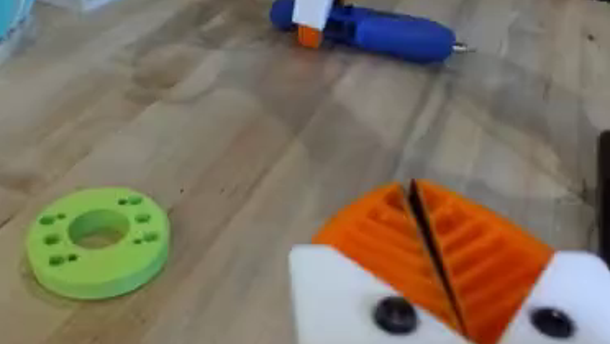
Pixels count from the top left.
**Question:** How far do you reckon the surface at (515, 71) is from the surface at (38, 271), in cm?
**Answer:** I'd say 53.6 cm.

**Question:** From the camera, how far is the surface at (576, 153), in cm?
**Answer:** Roughly 55.1 cm from the viewpoint.

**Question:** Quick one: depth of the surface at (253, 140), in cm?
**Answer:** Close to 51.8 cm.

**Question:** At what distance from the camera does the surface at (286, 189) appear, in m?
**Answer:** It's roughly 0.468 m from the lens.

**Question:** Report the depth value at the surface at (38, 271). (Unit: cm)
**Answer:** Roughly 35.5 cm from the viewpoint.

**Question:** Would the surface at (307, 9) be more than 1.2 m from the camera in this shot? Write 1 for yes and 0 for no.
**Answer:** 0

